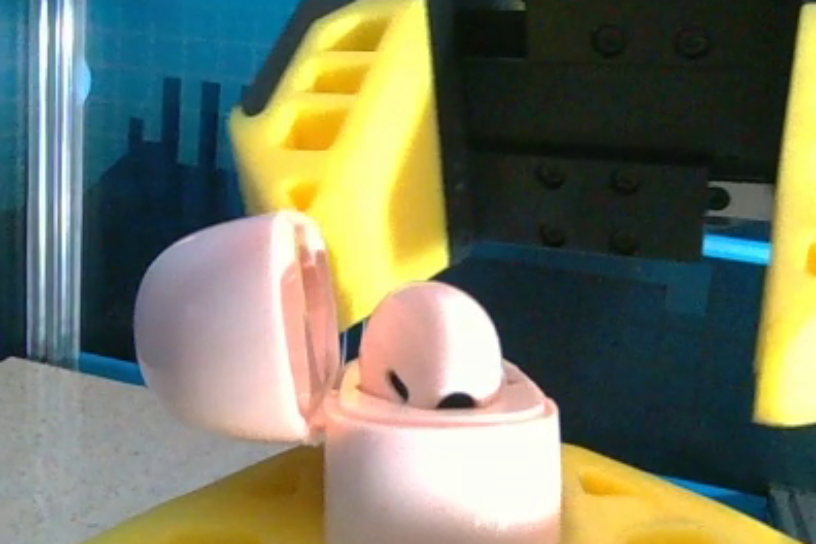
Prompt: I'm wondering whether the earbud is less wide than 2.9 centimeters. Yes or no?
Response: yes

